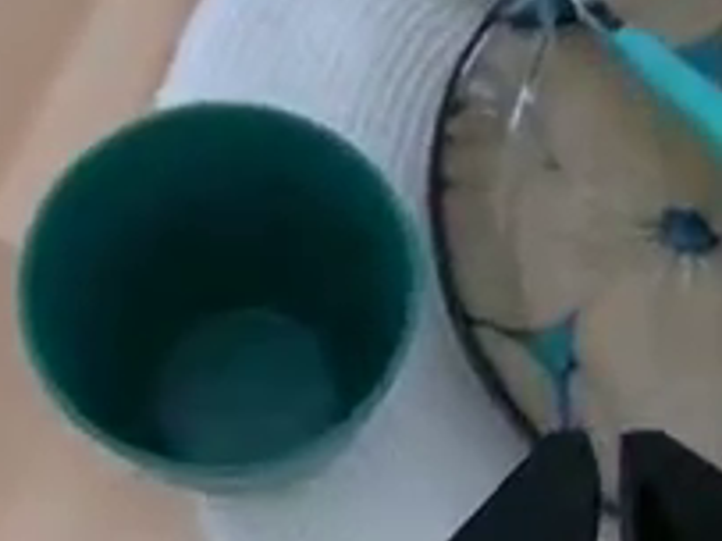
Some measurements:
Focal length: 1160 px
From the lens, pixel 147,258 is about 28.5 centimetres away.
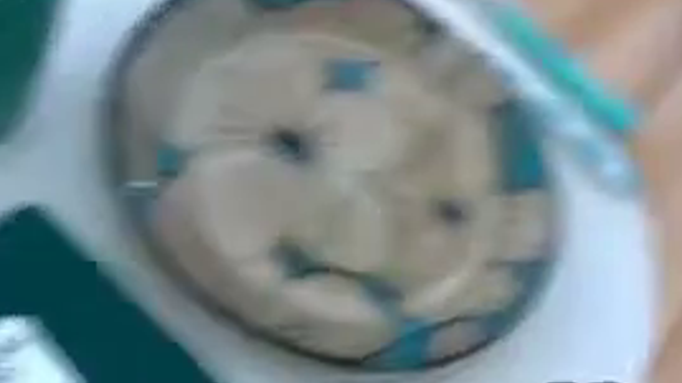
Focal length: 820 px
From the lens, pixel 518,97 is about 44.6 centimetres away.
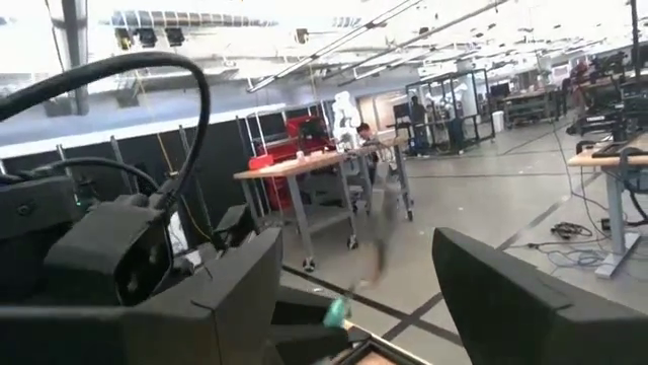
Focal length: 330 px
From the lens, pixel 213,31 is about 398.7 centimetres away.
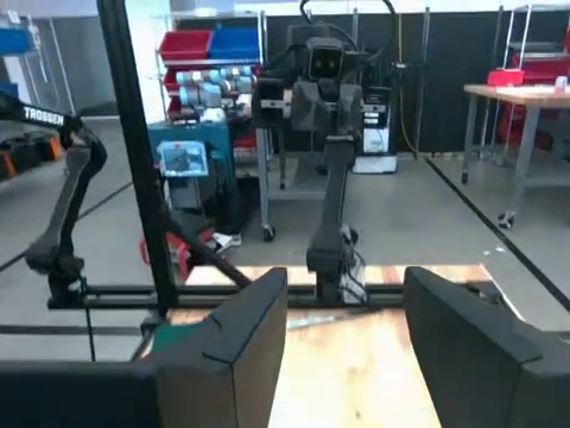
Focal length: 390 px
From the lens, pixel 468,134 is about 378.0 centimetres away.
